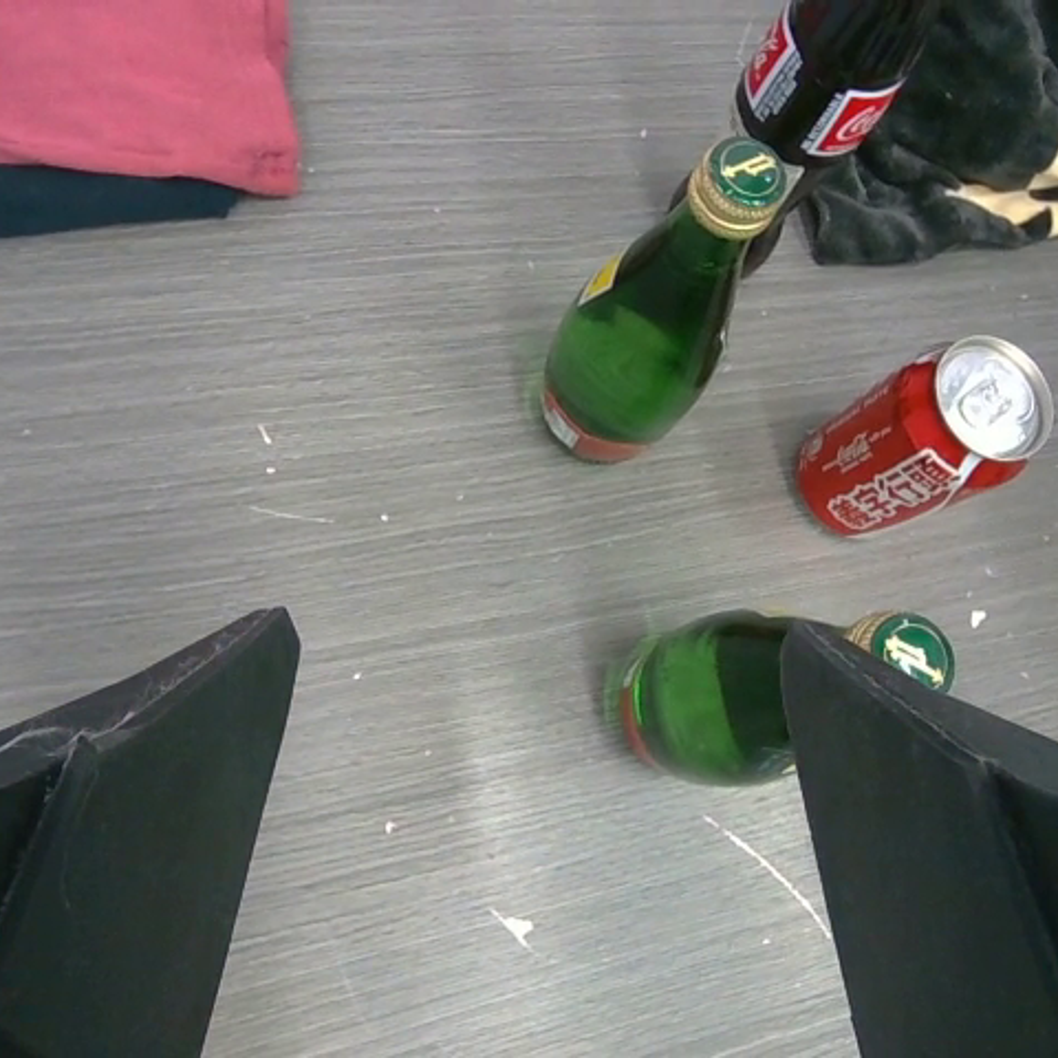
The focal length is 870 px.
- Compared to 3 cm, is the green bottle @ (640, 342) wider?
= Yes
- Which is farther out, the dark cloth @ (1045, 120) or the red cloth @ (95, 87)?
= dark cloth
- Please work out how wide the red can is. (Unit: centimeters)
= 5.9
